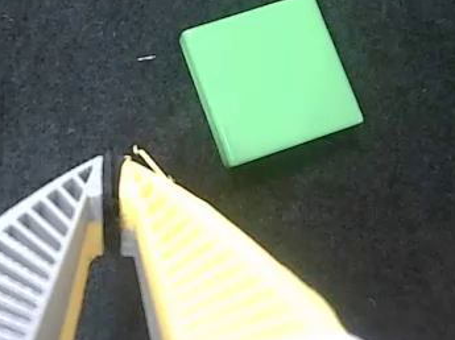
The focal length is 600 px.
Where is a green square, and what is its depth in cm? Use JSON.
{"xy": [271, 78], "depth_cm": 14.5}
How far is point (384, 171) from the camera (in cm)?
15.1
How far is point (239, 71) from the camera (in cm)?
14.5
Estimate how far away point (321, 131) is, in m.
0.144
